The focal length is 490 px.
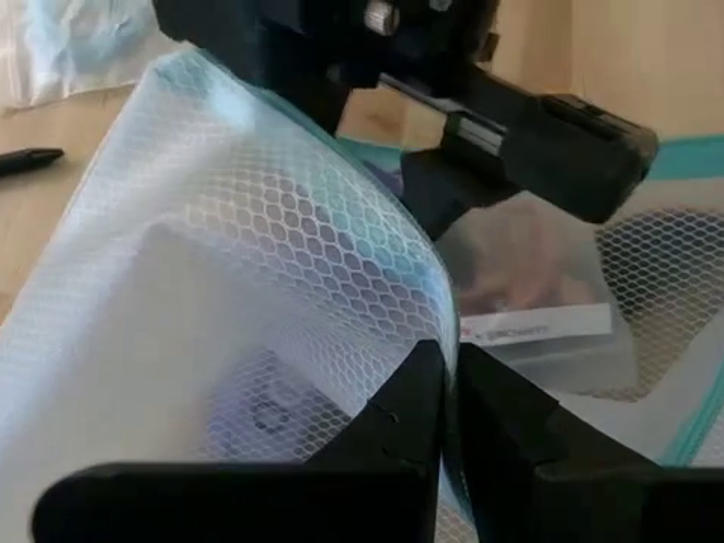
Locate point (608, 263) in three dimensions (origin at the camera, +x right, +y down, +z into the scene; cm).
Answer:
(11.8, -0.4, 22.3)

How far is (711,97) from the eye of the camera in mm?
254

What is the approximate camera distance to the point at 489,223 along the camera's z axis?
0.233 metres

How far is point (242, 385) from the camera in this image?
192 millimetres

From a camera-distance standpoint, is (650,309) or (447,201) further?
(650,309)

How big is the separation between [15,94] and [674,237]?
13.50 inches

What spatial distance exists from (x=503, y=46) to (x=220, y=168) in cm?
19.6

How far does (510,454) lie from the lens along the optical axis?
0.208ft

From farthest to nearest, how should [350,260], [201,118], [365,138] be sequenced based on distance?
[365,138] > [201,118] > [350,260]

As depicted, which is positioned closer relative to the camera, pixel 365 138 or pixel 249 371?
pixel 249 371

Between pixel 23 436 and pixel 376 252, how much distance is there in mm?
167

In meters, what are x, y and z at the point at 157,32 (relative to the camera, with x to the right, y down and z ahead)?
(-0.112, -0.132, 0.279)

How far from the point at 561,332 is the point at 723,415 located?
7.8cm

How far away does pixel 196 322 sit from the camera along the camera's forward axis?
18.4 centimetres

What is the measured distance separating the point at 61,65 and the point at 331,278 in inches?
9.27

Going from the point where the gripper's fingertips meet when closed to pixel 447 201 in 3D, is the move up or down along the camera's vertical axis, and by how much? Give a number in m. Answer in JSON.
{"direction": "up", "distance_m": 0.044}

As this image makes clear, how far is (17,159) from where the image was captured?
0.252 metres

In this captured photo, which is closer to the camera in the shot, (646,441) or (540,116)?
(540,116)

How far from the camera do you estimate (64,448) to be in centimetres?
19.7

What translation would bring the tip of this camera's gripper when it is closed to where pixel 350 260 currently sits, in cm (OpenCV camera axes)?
(-2.2, -2.3, 1.9)

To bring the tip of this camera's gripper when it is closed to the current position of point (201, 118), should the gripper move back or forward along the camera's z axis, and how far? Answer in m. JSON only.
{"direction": "forward", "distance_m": 0.050}

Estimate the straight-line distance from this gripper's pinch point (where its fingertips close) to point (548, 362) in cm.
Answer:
12.2

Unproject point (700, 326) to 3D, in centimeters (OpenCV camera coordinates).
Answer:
(15.7, 2.5, 21.2)

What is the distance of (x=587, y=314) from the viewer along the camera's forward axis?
0.216m

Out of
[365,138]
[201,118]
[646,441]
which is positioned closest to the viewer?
[201,118]

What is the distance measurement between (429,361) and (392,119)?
192 millimetres

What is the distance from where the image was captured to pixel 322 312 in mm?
139
